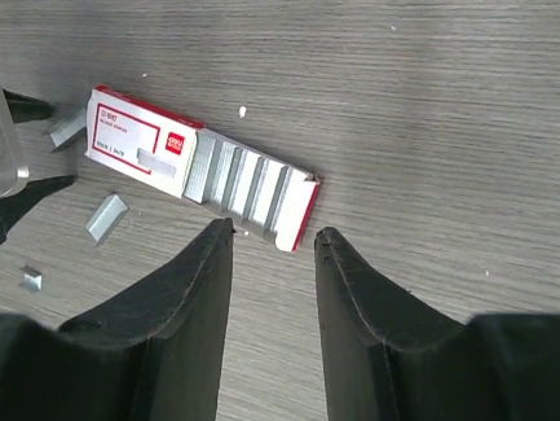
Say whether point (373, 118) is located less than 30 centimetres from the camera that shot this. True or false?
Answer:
true
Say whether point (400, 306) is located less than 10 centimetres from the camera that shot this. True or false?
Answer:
true
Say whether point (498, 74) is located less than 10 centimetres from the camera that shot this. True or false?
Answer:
false
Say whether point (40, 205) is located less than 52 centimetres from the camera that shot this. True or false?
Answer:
true
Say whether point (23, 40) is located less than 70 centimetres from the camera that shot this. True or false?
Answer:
true
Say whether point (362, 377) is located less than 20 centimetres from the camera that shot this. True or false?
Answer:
true
